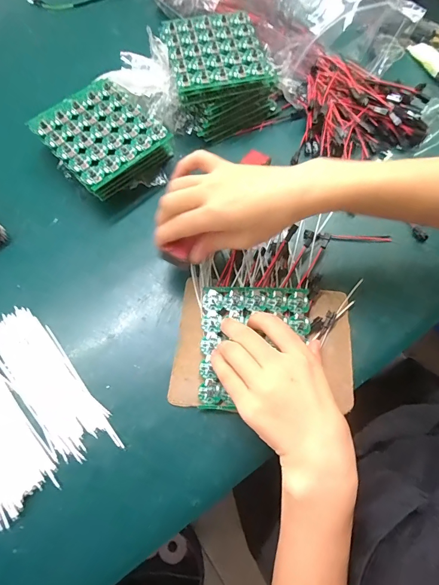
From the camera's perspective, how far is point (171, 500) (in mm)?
302

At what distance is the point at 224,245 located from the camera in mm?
319

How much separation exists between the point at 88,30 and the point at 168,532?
65.5 centimetres

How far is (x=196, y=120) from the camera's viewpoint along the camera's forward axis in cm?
43.9

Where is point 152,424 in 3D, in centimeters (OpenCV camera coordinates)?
(-6.2, 12.3, 32.7)

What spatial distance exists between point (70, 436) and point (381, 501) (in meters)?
0.28

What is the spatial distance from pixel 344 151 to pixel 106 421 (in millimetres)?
413

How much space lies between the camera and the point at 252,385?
0.893ft

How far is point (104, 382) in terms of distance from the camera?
1.109 feet

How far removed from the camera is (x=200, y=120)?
43.4 cm

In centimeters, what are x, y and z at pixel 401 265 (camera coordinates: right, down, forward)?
(20.6, -3.1, 39.8)

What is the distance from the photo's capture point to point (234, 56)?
415 millimetres

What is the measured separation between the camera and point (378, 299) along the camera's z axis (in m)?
0.38

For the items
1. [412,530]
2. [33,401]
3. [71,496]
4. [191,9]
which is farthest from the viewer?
[191,9]

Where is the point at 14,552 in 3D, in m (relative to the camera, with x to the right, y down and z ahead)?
(-0.166, 0.211, 0.285)

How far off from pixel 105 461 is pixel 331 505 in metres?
0.19

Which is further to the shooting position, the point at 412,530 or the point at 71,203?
the point at 71,203

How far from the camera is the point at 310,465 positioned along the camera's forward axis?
0.25 meters

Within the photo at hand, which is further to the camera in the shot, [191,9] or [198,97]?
[191,9]

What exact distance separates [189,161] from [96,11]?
15.53 inches

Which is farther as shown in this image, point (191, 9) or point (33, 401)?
point (191, 9)

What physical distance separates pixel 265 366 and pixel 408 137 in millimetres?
374

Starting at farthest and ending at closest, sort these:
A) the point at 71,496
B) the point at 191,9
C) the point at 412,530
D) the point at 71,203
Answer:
1. the point at 191,9
2. the point at 71,203
3. the point at 71,496
4. the point at 412,530
